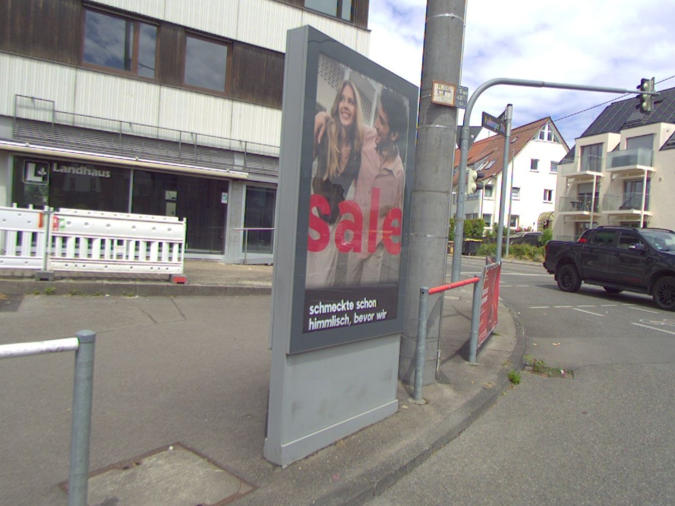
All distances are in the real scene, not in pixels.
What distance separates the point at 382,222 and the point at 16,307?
5572 millimetres

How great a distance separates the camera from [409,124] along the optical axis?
4123 millimetres

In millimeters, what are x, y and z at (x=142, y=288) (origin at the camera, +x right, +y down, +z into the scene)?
(-3222, 559, 8489)

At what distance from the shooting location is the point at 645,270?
39.9 ft

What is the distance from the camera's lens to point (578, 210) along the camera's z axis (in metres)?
37.0

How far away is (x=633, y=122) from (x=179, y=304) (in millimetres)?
39462

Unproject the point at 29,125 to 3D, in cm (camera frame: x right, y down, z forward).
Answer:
(-732, -292, 1213)

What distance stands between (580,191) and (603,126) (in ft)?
18.6

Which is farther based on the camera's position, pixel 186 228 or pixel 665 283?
pixel 665 283

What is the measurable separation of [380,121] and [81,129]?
11318mm

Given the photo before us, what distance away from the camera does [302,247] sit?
3.16 meters

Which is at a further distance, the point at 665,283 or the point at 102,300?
the point at 665,283

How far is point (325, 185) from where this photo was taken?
333 centimetres

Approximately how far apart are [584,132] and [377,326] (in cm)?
3717

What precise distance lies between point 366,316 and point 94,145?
8.72 meters

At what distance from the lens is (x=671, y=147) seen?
32365 millimetres

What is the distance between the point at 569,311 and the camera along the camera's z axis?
412 inches

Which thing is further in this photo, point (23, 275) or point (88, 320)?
point (23, 275)

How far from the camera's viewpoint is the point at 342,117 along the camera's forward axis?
338 cm

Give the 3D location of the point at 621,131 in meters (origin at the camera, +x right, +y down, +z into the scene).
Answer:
(19.99, -8.27, 36.69)

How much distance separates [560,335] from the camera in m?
8.05

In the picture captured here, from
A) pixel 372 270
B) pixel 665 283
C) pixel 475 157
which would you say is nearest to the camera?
pixel 372 270

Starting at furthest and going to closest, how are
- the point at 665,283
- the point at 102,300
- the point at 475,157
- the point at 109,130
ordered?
the point at 475,157, the point at 109,130, the point at 665,283, the point at 102,300
